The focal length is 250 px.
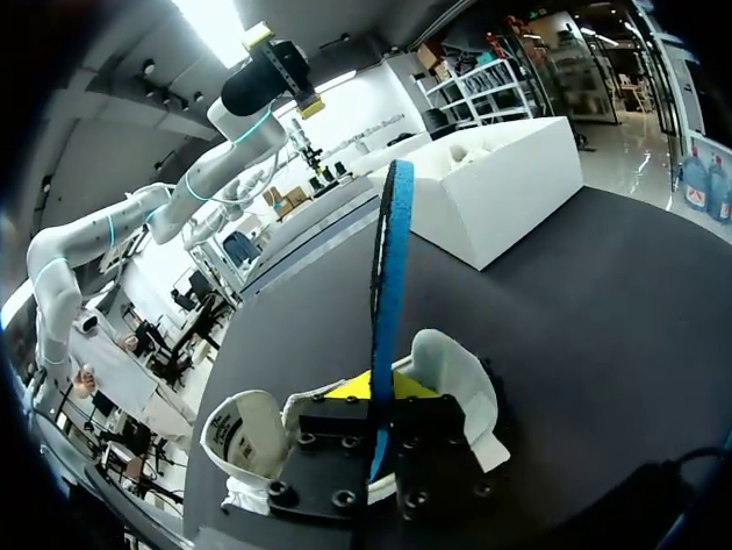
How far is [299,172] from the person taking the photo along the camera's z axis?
3.866m

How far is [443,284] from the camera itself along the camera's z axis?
13.20 inches

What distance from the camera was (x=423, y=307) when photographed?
1.052 ft

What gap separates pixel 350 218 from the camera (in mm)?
1079

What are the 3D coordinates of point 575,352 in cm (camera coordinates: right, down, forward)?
(18.5, 6.8, 14.9)

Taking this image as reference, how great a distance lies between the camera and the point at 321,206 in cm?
178.5

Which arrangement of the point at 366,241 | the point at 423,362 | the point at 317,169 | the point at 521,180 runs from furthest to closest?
the point at 317,169
the point at 366,241
the point at 521,180
the point at 423,362

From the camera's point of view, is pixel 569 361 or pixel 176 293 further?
pixel 176 293

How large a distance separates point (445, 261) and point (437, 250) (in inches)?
1.72

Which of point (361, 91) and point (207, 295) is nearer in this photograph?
point (207, 295)

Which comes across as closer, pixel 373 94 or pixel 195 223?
pixel 195 223

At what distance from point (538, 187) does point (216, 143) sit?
4.936m

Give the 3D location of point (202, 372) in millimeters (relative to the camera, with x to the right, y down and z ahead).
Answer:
(-2371, 1358, 2724)

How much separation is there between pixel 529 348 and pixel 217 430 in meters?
0.253

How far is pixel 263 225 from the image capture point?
4.175m

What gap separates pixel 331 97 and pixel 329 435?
16.098 feet

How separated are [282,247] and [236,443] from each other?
1.289 m

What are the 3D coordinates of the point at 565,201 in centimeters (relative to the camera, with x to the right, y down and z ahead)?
(34.0, -13.2, 30.4)

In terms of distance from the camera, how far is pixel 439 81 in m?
3.431

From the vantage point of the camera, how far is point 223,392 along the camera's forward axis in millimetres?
442

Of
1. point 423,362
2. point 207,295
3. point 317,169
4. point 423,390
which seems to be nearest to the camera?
point 423,390

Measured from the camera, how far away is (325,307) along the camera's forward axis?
0.476 m

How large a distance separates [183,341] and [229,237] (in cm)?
215.1
